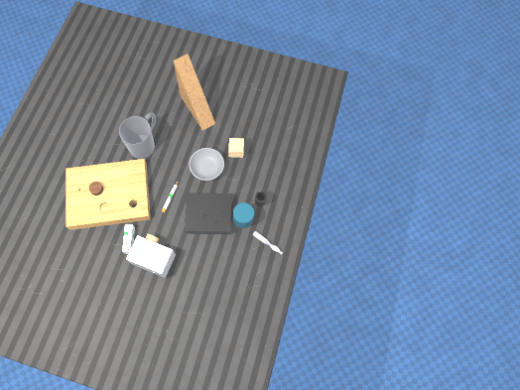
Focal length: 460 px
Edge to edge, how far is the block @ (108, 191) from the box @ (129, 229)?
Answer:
13 millimetres.
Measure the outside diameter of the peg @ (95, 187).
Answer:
33 millimetres.
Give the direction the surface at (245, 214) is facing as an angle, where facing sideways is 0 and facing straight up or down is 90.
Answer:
89°.
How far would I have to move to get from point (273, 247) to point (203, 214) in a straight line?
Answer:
190 millimetres.
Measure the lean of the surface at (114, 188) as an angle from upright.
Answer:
90°.
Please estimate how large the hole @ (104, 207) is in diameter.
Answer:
25 millimetres.
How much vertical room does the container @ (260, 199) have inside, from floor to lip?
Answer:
36 millimetres.
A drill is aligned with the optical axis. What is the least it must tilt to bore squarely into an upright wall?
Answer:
71°.
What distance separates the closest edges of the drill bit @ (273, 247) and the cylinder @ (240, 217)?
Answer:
20 millimetres.
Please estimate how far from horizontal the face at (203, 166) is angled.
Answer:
2°.
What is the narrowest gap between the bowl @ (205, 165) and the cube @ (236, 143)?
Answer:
19 millimetres.
